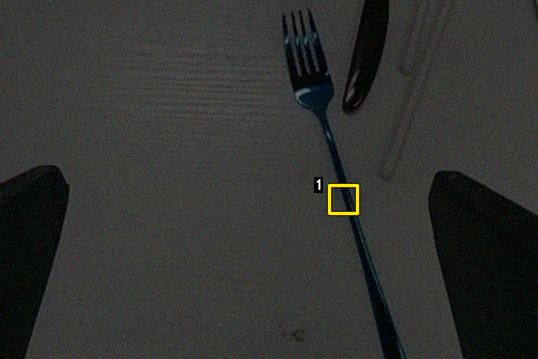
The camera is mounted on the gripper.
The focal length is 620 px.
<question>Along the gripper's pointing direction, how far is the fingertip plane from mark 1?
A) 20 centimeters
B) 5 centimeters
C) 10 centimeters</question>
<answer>C</answer>
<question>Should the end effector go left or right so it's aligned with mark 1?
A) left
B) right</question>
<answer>B</answer>
